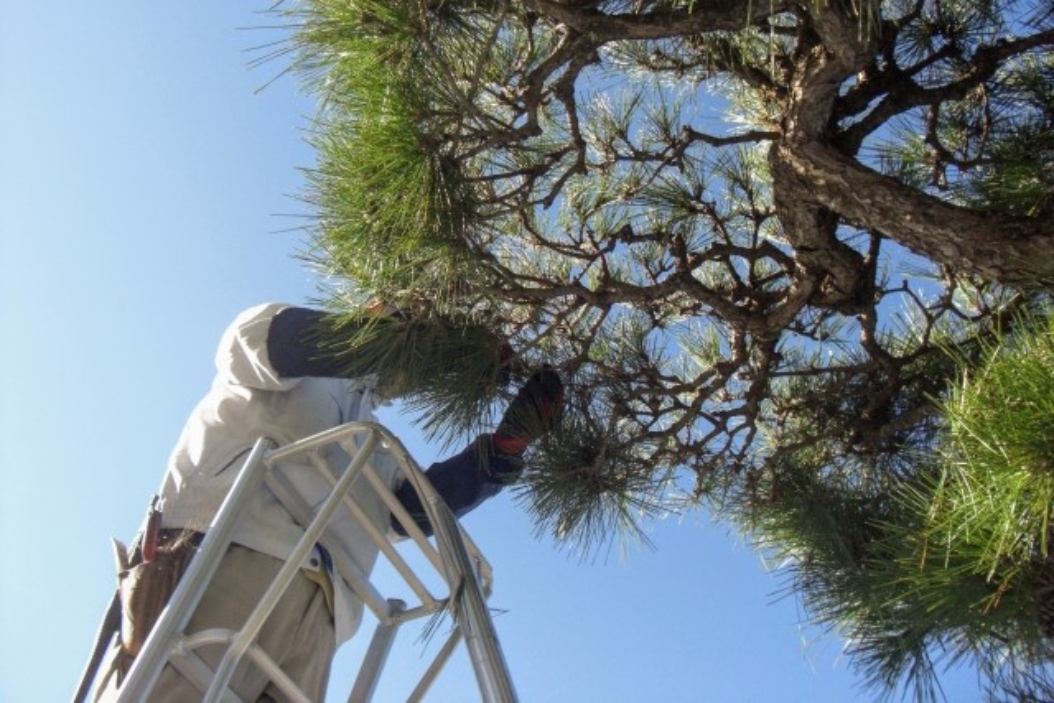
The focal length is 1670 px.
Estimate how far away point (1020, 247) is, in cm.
264.7
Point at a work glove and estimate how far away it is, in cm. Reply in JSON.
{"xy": [531, 412], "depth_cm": 316.9}
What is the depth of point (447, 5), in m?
2.800
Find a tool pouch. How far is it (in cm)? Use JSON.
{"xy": [152, 585], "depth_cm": 282.8}
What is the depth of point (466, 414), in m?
3.162
